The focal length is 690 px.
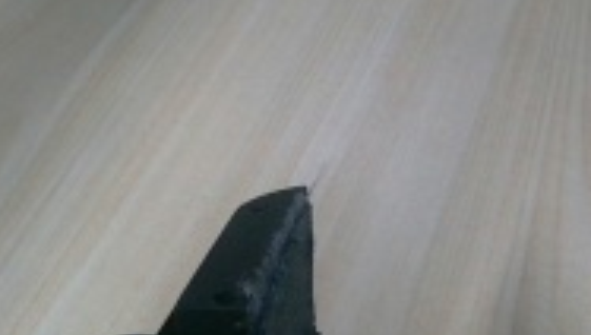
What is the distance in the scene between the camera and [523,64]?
0.638 feet

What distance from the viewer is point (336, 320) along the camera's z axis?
0.157 metres

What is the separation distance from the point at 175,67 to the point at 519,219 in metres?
0.115

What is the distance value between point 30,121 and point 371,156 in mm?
103

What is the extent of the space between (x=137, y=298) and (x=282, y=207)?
88 mm

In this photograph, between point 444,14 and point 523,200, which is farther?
point 444,14

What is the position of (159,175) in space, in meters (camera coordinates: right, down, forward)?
(-0.036, 0.002, 0.195)

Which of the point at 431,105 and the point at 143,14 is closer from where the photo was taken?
the point at 431,105

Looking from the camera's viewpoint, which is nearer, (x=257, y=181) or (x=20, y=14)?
(x=257, y=181)

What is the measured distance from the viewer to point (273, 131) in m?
0.197

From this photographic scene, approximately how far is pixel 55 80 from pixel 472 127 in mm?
129

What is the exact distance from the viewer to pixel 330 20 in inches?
8.69

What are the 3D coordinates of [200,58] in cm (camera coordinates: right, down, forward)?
(-2.8, -3.3, 22.0)

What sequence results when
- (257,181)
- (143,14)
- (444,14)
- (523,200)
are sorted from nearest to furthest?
(523,200)
(257,181)
(444,14)
(143,14)

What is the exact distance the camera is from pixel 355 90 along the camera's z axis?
0.200m

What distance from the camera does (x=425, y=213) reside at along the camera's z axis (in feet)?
0.558

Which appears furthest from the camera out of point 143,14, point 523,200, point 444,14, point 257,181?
point 143,14

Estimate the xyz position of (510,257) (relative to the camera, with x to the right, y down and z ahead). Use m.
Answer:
(0.051, 0.021, 0.157)

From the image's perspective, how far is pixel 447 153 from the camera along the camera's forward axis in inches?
7.09

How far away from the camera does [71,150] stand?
20.6 cm

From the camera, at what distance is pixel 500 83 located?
19.2 cm

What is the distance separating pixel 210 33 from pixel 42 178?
0.221 ft

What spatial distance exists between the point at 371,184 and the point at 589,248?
0.188 ft
